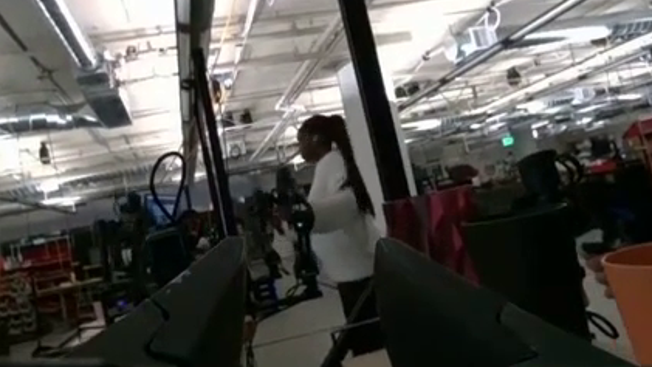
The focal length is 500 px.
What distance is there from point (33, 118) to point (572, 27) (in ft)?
18.908

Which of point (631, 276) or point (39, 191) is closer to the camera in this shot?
point (631, 276)

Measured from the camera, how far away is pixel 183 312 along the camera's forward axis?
6.9 centimetres

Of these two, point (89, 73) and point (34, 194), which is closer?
point (89, 73)

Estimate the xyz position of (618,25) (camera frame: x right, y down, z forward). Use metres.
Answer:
(3.063, -1.670, 5.578)

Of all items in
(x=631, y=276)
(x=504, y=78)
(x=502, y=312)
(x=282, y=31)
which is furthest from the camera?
(x=504, y=78)

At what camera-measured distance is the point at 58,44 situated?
407.7cm

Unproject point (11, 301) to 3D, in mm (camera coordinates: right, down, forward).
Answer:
(-3370, 1266, 5041)

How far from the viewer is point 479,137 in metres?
5.648

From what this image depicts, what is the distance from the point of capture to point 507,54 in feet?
18.886

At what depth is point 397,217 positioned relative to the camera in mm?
505

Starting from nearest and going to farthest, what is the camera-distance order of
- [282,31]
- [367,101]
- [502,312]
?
[502,312]
[367,101]
[282,31]

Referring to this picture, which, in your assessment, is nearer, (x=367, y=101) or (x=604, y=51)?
(x=367, y=101)

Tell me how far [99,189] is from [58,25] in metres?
2.520

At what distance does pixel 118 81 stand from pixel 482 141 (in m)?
3.830

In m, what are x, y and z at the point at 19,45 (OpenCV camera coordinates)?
(-2.601, -1.171, 3.967)

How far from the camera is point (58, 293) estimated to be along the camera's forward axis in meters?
5.157

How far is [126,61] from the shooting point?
4.281m

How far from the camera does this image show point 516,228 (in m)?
0.376

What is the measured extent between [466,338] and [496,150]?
19.283ft

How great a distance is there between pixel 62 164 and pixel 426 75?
4.209m

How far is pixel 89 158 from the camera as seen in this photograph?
5463mm

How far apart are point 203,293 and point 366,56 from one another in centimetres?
79.5
